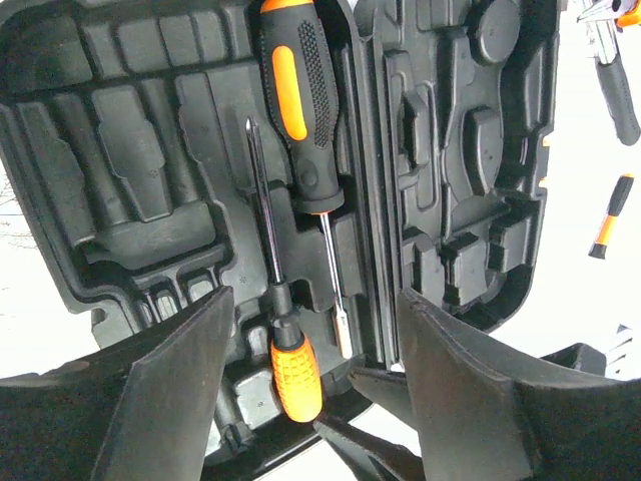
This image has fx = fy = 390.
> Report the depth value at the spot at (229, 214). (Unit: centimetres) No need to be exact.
18 centimetres from the camera.
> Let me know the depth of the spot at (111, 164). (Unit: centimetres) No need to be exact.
I'd say 15 centimetres.
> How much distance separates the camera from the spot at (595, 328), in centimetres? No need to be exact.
Around 51 centimetres.
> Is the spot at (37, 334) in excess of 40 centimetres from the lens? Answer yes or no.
no
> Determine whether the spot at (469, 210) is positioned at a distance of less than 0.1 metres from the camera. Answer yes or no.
no
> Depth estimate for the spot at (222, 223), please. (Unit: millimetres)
It's 180 millimetres away.
